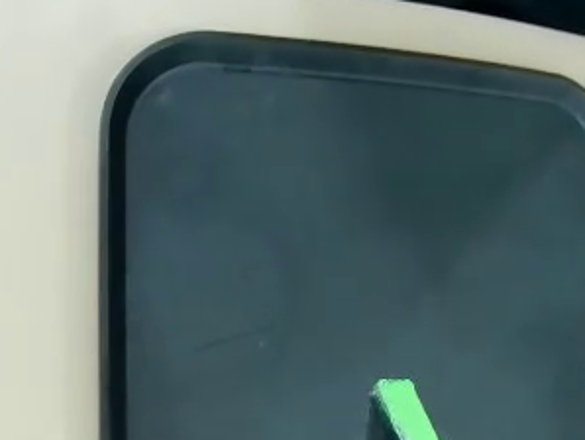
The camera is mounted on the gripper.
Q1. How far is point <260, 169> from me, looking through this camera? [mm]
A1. I'd say 374 mm.

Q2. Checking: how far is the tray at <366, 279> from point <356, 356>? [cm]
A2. Somewhere around 4.2 cm.

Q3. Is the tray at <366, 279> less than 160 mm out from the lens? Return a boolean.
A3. false

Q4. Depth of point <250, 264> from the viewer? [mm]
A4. Roughly 363 mm.

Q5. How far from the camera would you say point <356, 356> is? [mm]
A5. It's 375 mm away.

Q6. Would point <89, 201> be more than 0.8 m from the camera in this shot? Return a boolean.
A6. false

